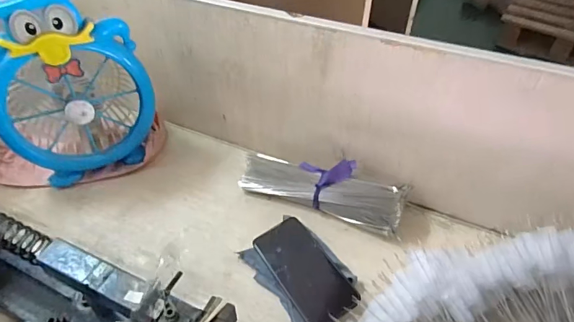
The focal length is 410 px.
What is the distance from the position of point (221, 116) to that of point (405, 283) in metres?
0.427

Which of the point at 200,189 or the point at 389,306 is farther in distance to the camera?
the point at 200,189

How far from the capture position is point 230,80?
0.691 meters

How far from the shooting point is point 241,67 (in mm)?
663

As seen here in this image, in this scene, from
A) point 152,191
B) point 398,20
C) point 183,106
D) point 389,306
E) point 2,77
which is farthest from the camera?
point 398,20

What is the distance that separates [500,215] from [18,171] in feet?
2.585

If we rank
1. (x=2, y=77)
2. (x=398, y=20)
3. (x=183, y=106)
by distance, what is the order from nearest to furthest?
(x=2, y=77) → (x=183, y=106) → (x=398, y=20)

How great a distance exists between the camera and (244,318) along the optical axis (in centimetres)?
53.9

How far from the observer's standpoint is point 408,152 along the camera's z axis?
0.614 meters

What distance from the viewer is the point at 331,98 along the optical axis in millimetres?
616

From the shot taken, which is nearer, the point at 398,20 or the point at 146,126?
the point at 146,126

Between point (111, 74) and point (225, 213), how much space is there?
339 millimetres

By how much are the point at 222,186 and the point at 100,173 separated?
21.8cm

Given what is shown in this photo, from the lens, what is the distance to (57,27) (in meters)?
0.554

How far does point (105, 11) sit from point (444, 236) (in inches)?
26.05

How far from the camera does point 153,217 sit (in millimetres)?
655

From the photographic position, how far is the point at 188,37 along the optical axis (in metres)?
0.670

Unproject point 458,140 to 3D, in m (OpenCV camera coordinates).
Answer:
(0.238, -0.028, 0.571)

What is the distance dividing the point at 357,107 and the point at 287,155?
0.579 ft

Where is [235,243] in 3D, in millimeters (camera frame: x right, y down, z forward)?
(-78, 124, 618)

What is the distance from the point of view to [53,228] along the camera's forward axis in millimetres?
619

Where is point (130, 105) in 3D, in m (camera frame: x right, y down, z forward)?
(-0.293, -0.104, 0.772)

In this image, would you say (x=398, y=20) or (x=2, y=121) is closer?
(x=2, y=121)
